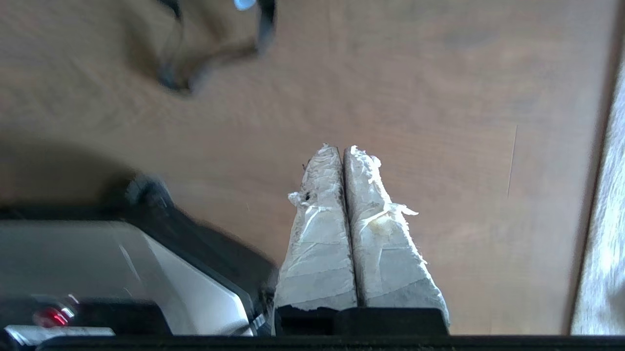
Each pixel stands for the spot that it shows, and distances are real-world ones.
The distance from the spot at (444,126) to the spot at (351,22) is 23cm.
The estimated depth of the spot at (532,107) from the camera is 52cm.
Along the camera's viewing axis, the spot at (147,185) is 55cm out.
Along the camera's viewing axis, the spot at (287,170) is 57cm out.
